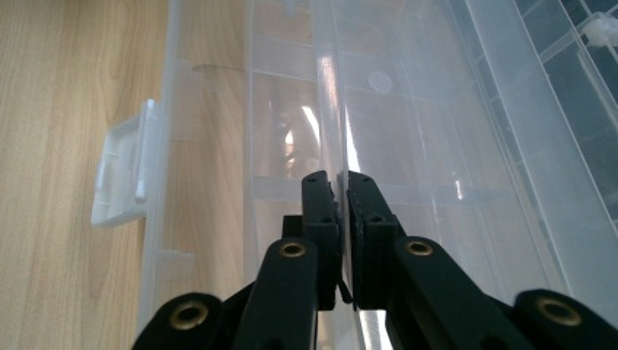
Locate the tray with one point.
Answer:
(331, 110)

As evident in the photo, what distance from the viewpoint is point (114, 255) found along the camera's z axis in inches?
9.13

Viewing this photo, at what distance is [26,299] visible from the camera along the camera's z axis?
0.676 ft

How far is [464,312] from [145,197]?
16.2 cm

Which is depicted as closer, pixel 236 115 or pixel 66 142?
pixel 66 142

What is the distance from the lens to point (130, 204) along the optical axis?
0.576 ft

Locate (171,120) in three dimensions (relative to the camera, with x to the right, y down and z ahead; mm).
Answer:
(-87, -35, 199)

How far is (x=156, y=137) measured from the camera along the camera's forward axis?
0.182m

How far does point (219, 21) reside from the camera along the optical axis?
1.173ft

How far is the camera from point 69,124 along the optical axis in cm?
25.8

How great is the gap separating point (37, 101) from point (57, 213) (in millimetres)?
100

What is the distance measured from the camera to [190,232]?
0.257 metres

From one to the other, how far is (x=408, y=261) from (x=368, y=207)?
0.022 metres

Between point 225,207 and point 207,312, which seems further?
point 225,207

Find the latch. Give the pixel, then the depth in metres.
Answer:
(124, 168), 0.201 metres

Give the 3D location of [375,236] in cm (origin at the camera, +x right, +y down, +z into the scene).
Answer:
(1.7, 1.6, 7.9)

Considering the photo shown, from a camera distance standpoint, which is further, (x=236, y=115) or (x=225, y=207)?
(x=236, y=115)

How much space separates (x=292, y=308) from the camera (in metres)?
0.055

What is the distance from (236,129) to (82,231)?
15.1cm
